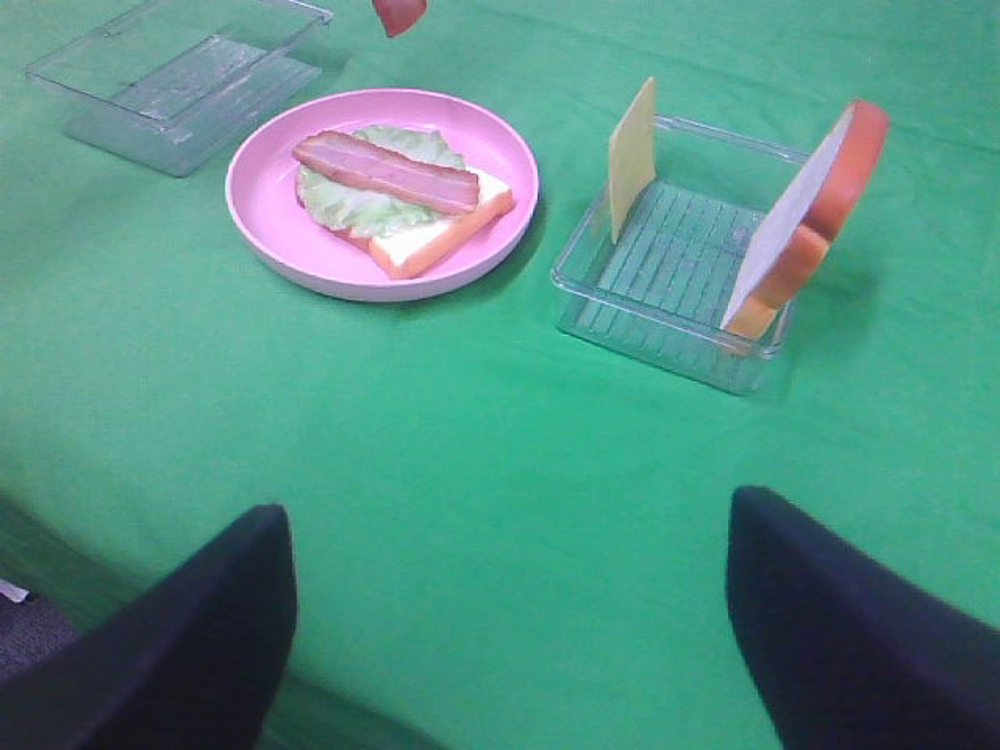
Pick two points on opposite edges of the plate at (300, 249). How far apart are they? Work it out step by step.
Real size ≈ 20.0 cm
Edges: (227, 195), (536, 195)
Apparent size = 536 − 227 = 309 px
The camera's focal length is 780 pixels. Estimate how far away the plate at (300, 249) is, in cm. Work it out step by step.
Depth = focal length × real size / apparent size = 780 × 20.0 / 309 = 50.5 cm
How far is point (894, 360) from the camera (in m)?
0.47
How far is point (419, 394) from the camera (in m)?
0.44
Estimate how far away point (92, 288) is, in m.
0.48
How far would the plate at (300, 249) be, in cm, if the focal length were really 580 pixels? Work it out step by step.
Depth = focal length × real size / apparent size = 580 × 20.0 / 309 = 37.5 cm
